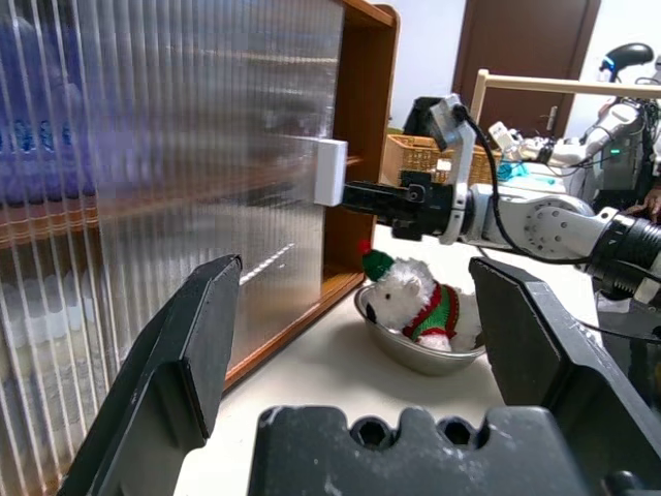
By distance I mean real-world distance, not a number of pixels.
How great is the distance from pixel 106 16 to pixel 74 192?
79mm

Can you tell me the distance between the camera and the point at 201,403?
0.074 m

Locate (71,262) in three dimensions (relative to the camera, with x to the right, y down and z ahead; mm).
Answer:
(-120, 6, 186)

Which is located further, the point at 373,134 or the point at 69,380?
the point at 373,134

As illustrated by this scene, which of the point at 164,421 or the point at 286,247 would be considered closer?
the point at 164,421

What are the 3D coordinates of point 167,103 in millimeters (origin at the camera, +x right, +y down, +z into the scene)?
(-86, -77, 212)

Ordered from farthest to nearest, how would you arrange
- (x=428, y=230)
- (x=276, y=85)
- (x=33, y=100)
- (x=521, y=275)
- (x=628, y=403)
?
(x=428, y=230)
(x=276, y=85)
(x=33, y=100)
(x=521, y=275)
(x=628, y=403)

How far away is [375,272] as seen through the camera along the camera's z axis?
0.406 m

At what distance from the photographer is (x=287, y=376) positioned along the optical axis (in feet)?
1.177

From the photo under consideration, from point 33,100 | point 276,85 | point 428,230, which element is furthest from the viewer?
point 428,230

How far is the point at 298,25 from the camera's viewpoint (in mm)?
291

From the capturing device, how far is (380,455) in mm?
56

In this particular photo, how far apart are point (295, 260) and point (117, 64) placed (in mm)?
208

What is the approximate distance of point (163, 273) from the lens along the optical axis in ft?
0.763

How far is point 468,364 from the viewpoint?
36.7 centimetres

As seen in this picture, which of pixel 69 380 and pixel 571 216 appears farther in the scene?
pixel 571 216

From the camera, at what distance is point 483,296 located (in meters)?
0.105

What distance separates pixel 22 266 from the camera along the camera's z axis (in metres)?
0.168

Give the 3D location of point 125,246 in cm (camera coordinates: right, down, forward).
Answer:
(-10.6, -0.2, 20.8)

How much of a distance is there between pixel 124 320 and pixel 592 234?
0.355 meters

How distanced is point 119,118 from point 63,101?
0.083 ft

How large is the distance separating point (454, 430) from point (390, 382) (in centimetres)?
31.2

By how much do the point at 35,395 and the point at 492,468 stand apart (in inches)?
8.19
